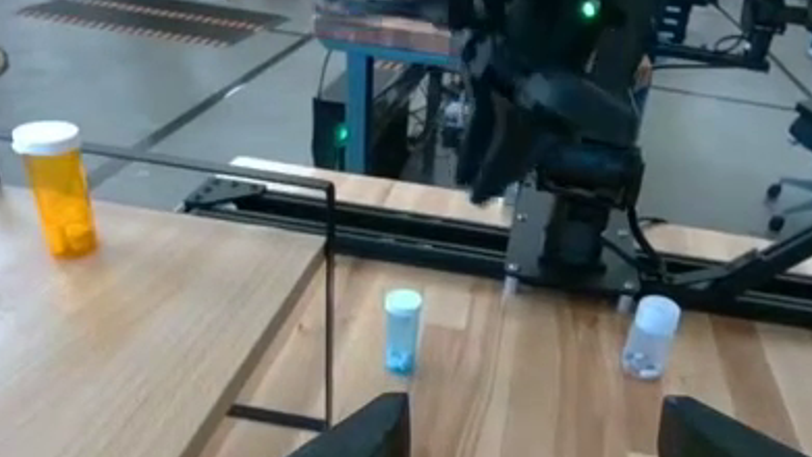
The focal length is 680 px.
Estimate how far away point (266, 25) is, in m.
4.55
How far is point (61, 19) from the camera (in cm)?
408.4
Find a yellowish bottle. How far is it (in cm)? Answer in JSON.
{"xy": [46, 140], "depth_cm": 30.3}
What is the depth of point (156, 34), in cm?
409.8
